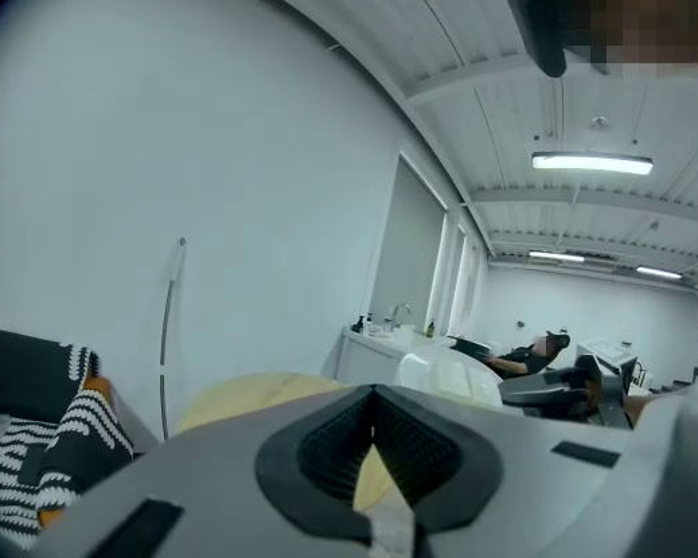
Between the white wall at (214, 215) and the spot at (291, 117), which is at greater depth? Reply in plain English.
The spot at (291, 117) is further away.
